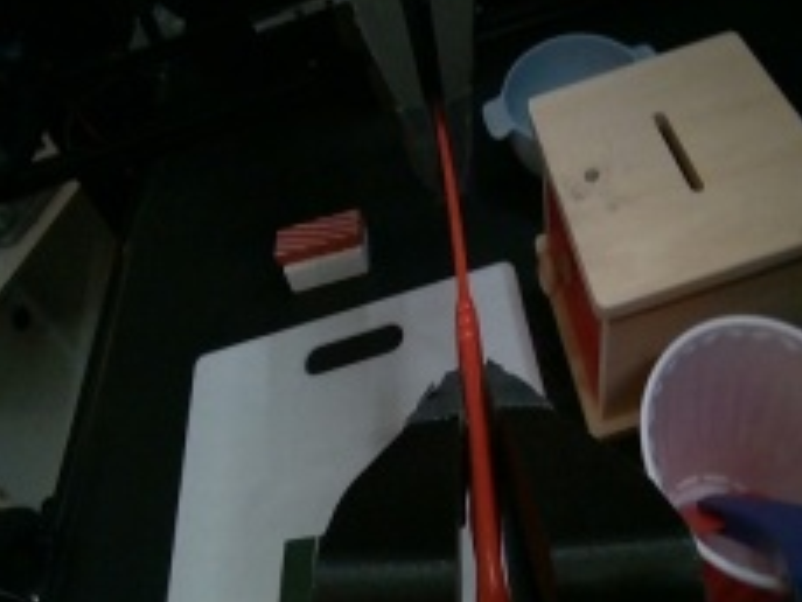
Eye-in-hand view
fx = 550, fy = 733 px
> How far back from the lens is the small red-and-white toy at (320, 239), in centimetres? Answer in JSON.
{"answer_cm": 46.6}
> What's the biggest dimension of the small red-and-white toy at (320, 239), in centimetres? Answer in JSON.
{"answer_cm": 7.7}
